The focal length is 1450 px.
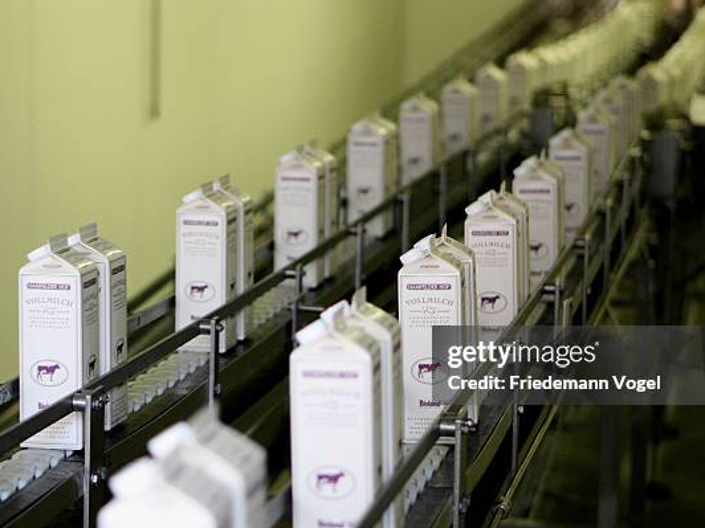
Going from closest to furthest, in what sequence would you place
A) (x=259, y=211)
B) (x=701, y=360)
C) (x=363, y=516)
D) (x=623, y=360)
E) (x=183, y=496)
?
(x=183, y=496), (x=363, y=516), (x=623, y=360), (x=701, y=360), (x=259, y=211)

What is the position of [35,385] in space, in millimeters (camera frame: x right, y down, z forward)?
(-665, 256, 3044)

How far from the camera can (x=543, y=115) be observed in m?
7.76

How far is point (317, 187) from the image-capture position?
4.47 m

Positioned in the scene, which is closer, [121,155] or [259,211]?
[259,211]

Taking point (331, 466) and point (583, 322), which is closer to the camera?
point (331, 466)

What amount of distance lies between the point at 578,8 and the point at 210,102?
886 centimetres

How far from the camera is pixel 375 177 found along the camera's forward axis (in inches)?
217

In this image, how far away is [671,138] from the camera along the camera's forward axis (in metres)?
6.87

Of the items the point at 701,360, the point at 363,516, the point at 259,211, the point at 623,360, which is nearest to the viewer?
the point at 363,516

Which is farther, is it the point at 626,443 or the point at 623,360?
the point at 626,443

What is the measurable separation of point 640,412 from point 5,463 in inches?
149

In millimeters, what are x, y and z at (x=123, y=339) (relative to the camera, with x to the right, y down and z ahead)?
(-507, 167, 3219)

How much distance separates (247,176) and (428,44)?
6793mm

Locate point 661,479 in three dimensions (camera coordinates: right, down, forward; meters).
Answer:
(1.50, 1.05, 7.03)

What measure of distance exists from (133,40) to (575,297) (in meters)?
3.84

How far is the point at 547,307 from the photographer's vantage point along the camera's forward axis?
442 centimetres

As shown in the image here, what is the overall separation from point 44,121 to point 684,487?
3.48 m

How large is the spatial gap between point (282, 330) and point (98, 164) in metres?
3.46

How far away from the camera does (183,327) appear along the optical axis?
140 inches

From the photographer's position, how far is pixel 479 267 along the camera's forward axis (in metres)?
3.59

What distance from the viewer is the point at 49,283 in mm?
2979

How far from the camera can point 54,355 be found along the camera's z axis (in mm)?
3010
